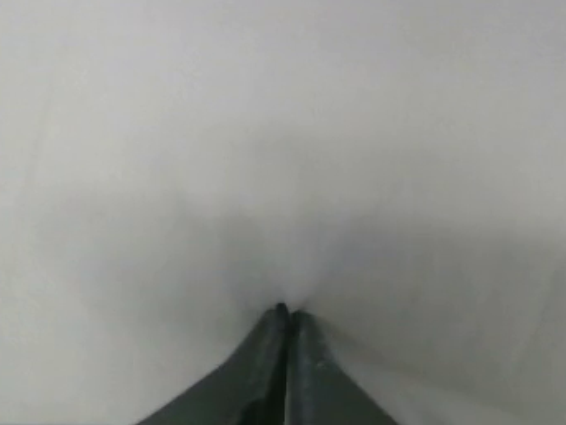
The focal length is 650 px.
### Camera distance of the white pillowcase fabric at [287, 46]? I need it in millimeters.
146 mm

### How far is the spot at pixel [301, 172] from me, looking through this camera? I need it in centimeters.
15 cm

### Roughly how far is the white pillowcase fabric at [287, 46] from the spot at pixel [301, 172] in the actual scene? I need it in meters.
0.03 m

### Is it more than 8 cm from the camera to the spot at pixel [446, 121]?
Yep

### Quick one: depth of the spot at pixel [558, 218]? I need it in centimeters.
14 cm

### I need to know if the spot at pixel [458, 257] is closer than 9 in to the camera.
Yep

